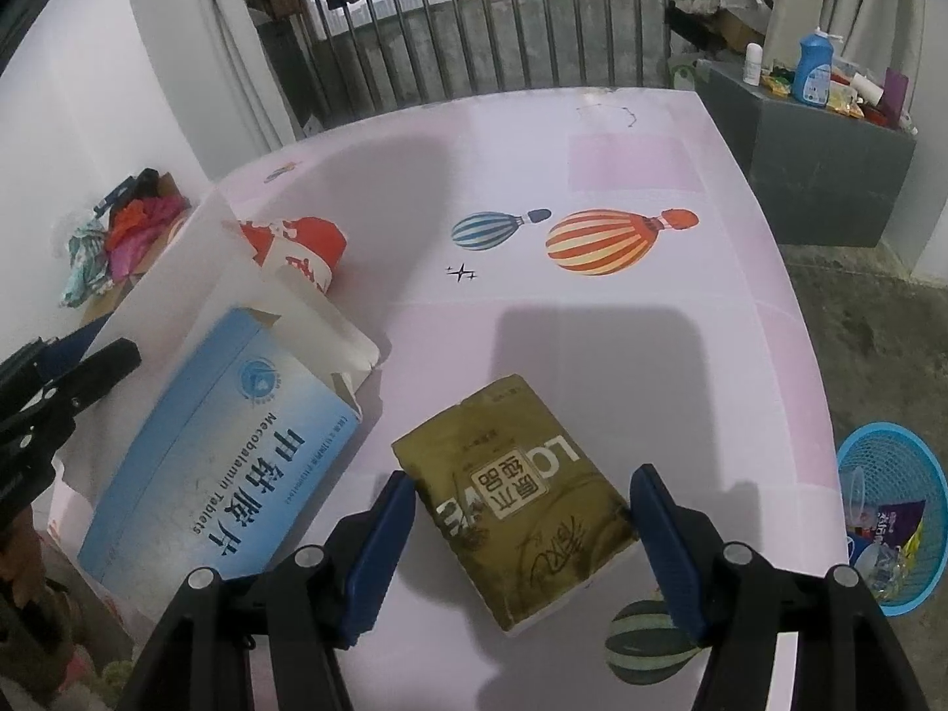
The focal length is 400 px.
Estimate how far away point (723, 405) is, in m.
0.158
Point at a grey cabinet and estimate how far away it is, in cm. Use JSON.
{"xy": [819, 161], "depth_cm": 65.1}
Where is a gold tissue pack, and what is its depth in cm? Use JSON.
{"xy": [525, 535], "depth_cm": 10.6}
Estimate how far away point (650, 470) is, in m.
0.103
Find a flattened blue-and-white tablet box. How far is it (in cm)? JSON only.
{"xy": [223, 449], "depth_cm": 12.1}
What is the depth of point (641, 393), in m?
0.168
